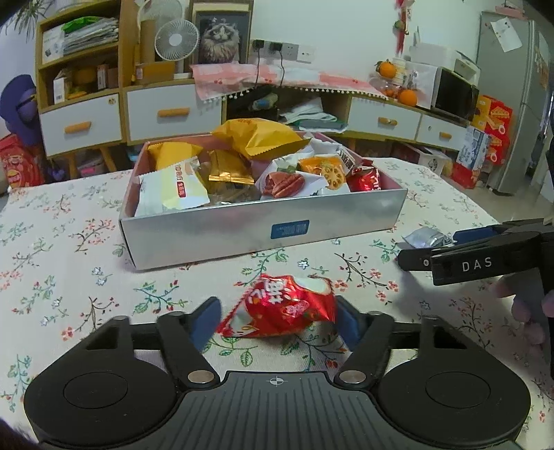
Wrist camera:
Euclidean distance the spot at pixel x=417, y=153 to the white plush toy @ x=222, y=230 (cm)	not in the image
camera depth of the spot at pixel x=344, y=355 (cm)	13.6
spatial distance the spot at pixel x=242, y=358 to the red snack packet @ x=280, y=308 (cm)	4.0
